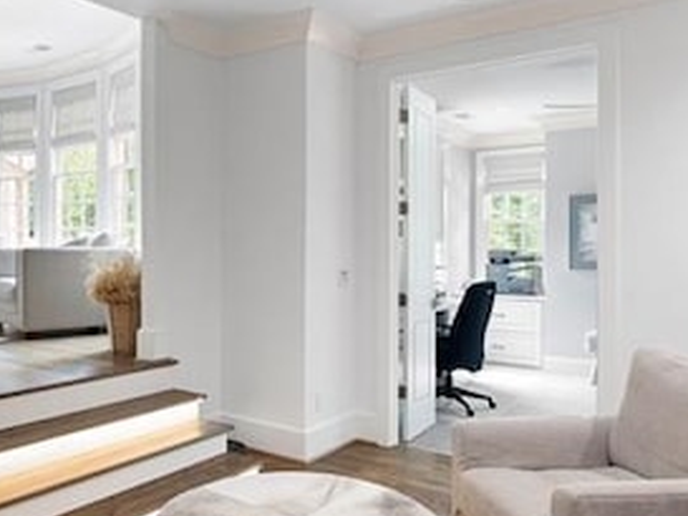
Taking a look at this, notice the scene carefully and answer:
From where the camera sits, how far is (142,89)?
3.72m

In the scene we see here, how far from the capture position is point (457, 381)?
646 centimetres

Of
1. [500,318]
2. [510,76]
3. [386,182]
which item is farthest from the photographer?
[500,318]

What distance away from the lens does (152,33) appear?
3.60m

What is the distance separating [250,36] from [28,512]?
2.82 meters

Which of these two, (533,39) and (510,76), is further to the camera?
(510,76)

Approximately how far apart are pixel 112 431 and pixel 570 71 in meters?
4.02

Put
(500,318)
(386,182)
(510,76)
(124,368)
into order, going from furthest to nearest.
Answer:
1. (500,318)
2. (510,76)
3. (386,182)
4. (124,368)

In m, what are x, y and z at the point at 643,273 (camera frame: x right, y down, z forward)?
(1.40, 0.07, 3.47)

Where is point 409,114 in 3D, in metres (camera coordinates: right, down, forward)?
(0.38, -0.92, 4.28)

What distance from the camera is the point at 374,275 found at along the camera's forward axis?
162 inches

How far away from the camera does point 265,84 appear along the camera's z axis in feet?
12.6

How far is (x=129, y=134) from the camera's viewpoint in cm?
569

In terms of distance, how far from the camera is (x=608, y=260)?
11.6 ft

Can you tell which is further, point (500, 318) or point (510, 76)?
point (500, 318)

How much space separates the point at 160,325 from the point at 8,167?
3995 millimetres

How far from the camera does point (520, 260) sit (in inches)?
299

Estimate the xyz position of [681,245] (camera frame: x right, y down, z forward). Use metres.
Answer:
(1.54, -0.06, 3.39)

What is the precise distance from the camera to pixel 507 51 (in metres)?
3.76

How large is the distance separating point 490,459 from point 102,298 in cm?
248

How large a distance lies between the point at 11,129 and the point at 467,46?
491 cm

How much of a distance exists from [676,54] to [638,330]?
52.4 inches
